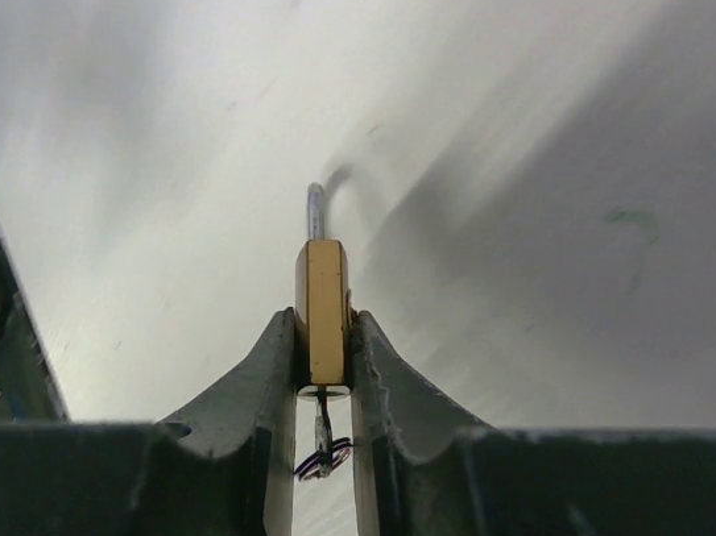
Comparing the spot at (36, 214) with the spot at (528, 78), the object at greater depth is the spot at (36, 214).
The depth of the spot at (348, 67) is 173mm.
The spot at (373, 198) sits 171mm from the camera.
Checking the spot at (37, 224) against the spot at (477, 221), the farther from the camera turns out to be the spot at (37, 224).
The depth at the spot at (336, 91) is 176mm.
The direct distance between the spot at (528, 78) and the spot at (373, 198) works out to 55mm.
